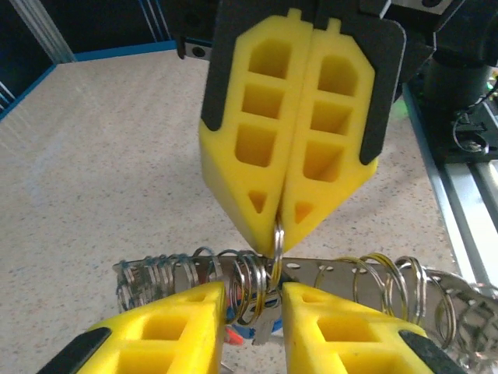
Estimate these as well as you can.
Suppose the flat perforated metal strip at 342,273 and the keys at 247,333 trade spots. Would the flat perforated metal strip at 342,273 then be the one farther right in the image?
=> no
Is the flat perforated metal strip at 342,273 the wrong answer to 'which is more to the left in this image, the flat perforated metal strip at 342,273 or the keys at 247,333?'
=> yes
